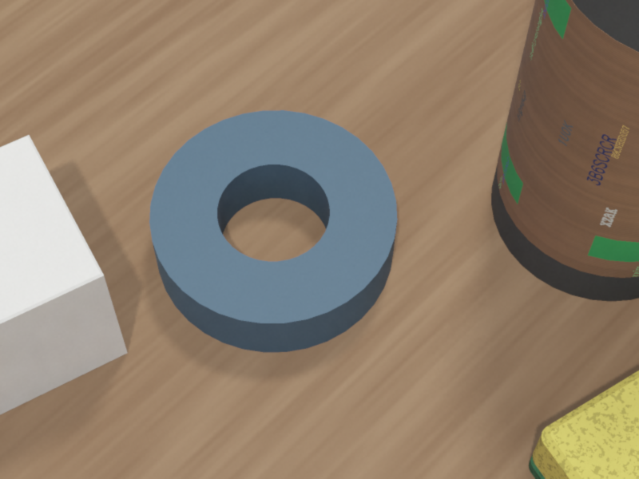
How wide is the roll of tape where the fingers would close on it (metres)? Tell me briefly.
0.069 metres or so.

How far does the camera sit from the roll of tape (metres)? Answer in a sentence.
It's about 0.349 metres away.

